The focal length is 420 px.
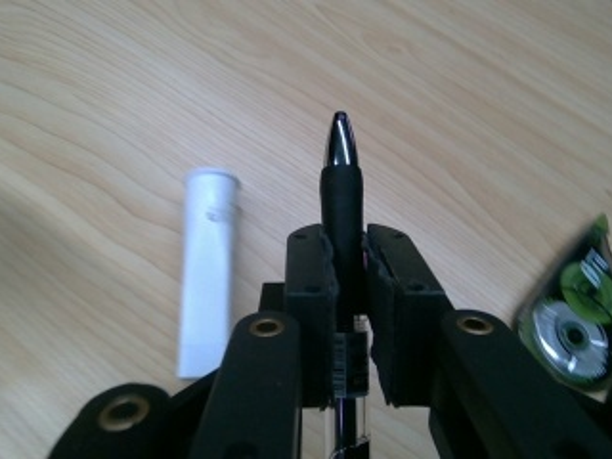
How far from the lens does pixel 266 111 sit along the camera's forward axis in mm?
234

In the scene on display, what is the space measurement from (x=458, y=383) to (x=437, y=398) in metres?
0.013

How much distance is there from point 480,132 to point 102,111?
0.709 ft

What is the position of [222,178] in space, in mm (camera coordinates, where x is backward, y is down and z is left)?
(-184, -22, 37)

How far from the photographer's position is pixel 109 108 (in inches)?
8.67

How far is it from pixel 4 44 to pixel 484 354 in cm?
28.1

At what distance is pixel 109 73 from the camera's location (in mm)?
230

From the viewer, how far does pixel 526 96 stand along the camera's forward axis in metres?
0.270

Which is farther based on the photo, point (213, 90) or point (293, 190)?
point (213, 90)

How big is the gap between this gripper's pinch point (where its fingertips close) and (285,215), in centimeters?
9.9

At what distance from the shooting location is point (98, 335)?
17.2cm

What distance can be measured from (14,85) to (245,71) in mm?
122

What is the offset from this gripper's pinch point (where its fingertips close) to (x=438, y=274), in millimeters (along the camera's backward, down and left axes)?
(-94, 14, -57)

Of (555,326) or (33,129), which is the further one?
(33,129)

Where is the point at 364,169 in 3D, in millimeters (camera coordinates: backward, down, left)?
(-227, -33, -32)

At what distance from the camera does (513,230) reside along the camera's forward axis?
0.735 feet

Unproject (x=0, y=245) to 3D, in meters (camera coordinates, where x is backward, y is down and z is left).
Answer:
(-0.182, 0.007, 0.134)

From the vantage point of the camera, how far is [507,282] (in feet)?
0.689

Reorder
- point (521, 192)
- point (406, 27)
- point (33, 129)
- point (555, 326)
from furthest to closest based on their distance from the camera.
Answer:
point (406, 27)
point (521, 192)
point (33, 129)
point (555, 326)

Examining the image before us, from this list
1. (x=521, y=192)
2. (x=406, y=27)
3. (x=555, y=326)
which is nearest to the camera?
(x=555, y=326)

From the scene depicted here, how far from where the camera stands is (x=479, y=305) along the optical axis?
0.664 ft

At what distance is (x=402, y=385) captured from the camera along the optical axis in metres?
0.076

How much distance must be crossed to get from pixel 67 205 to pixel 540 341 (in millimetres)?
226

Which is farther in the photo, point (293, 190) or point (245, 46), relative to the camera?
point (245, 46)

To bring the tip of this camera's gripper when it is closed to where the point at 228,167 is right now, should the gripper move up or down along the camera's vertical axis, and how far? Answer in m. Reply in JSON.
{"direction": "up", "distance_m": 0.041}

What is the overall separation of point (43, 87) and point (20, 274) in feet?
0.345

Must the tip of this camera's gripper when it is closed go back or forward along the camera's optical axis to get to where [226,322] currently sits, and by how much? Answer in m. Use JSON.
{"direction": "forward", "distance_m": 0.051}
